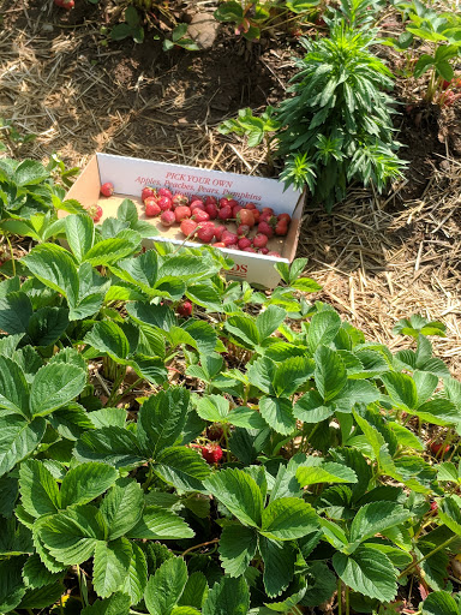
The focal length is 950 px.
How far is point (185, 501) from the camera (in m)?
1.106
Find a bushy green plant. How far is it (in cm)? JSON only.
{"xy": [339, 117], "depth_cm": 161.6}
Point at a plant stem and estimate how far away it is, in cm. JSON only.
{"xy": [426, 556], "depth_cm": 109.6}
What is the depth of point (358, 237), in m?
1.713
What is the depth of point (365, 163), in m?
1.599
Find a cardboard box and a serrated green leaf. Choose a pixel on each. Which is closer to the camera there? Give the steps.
Cardboard box: at (195, 185), depth ~ 176.9 cm
Serrated green leaf: at (162, 419), depth ~ 102.8 cm
Compare the depths: 102.8 < 176.9
Answer: serrated green leaf
